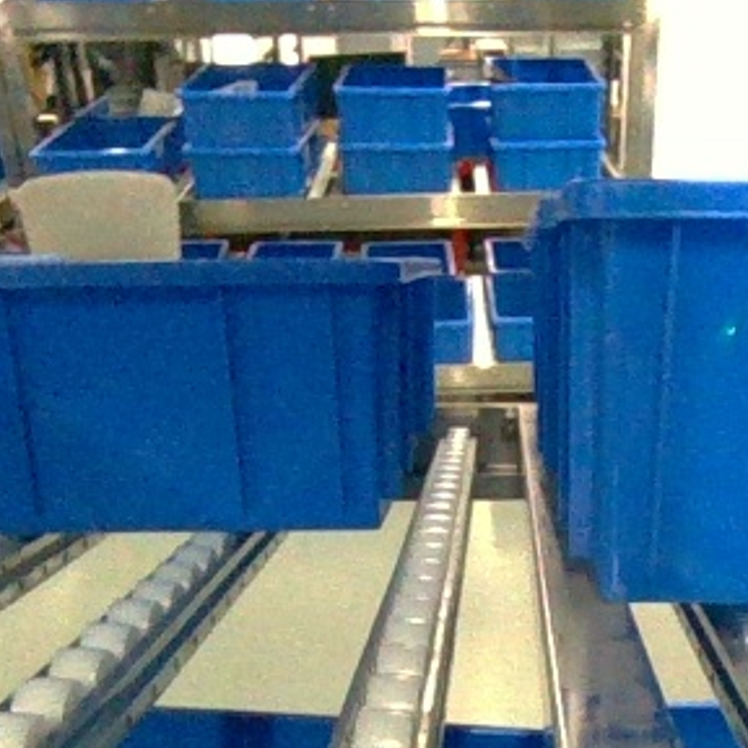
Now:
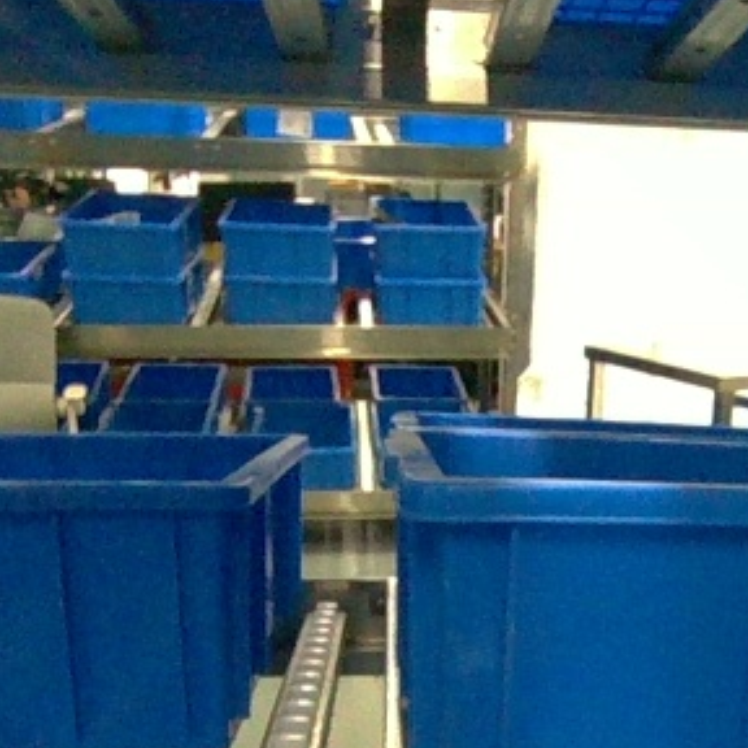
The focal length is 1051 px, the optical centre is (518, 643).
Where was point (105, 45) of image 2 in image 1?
out of view
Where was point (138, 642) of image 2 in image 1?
[298, 419]
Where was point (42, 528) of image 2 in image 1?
[210, 305]
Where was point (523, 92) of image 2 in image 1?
out of view
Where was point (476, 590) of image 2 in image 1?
[638, 294]
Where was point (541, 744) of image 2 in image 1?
[696, 451]
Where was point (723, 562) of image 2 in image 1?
out of view
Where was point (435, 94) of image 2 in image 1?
out of view
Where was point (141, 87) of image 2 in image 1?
out of view
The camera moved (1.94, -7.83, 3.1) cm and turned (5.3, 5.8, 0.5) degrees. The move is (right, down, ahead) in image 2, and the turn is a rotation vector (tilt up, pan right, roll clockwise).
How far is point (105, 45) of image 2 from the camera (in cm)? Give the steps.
Match in image 1: out of view, so can't triangulate
Depth by eye: about 83.5 cm
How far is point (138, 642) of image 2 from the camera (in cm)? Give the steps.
Match in image 1: (298, 419)
Lens distortion: small
Without the rotation = (298, 419) rotated by (-5.3, -5.8, -0.5) degrees = (187, 517)
Shift in y = 517 - 642 = -125 px
Pixels from centre = 517 - 643 = -126 px
Depth = (focal length * move down - pixels from centre * move ahead) / shift = (1051 * (-7.83) - (-126) * 3.1) / (-125) = (-8229.33 - (-390.6)) / (-125) = -7838.73 / (-125) = 62.7 cm
